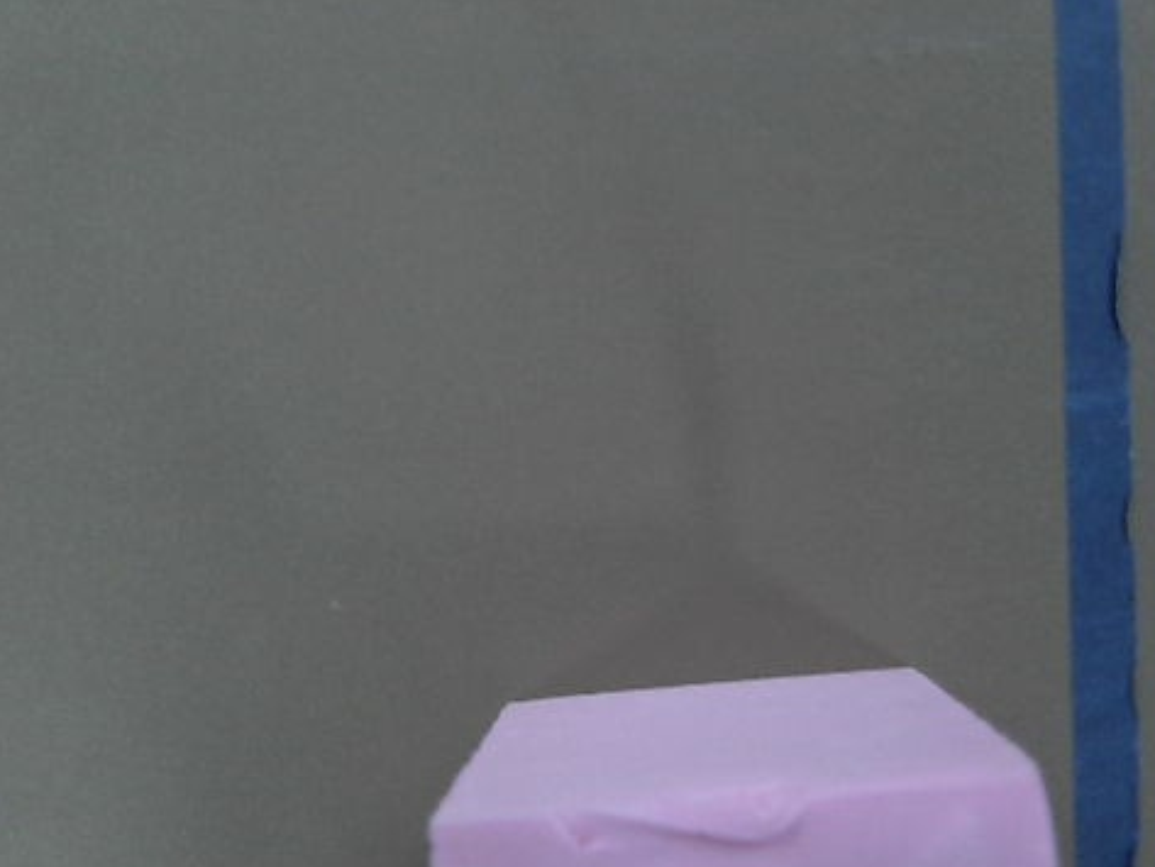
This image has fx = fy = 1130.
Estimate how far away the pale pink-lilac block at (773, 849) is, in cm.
11.0
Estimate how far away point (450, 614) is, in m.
0.175
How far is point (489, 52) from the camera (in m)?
0.177
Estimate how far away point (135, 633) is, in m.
0.176
